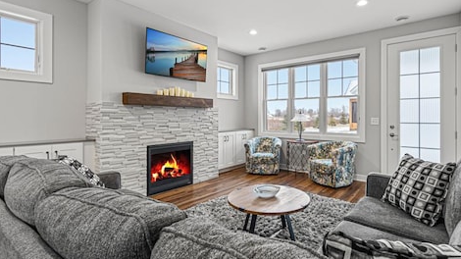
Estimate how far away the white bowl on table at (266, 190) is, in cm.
230.8
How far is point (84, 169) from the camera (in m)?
1.804
